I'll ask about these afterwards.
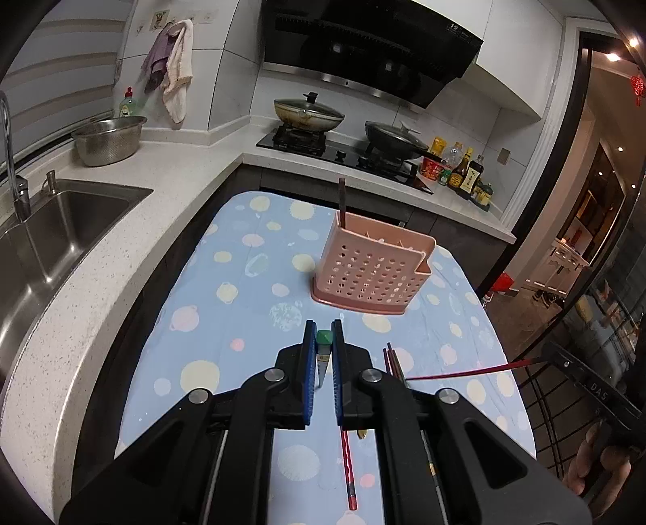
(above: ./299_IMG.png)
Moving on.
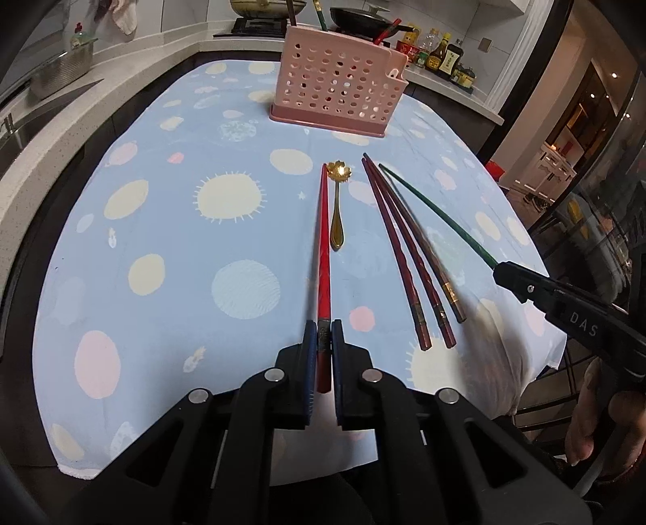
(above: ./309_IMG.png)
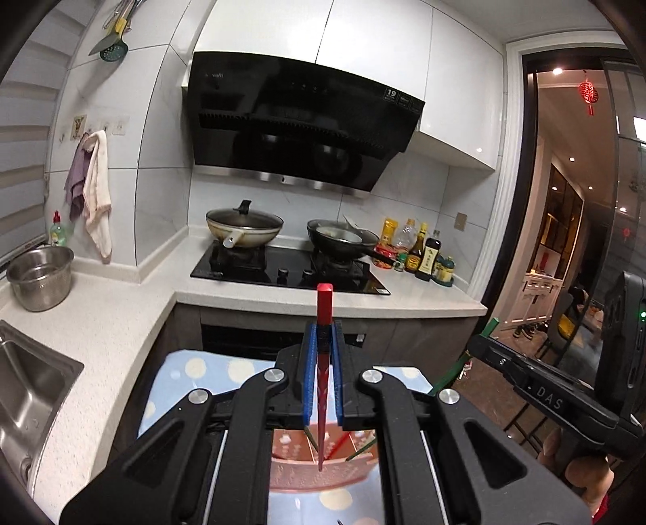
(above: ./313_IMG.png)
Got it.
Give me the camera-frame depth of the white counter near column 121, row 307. 0.503 meters
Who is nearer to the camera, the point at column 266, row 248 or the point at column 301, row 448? The point at column 301, row 448
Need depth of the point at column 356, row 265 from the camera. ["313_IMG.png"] 1.152 meters
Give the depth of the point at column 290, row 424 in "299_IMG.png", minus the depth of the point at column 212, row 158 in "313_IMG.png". -0.930 meters
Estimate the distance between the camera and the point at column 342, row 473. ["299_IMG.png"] 0.213 meters
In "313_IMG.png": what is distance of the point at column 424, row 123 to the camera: 0.837 meters
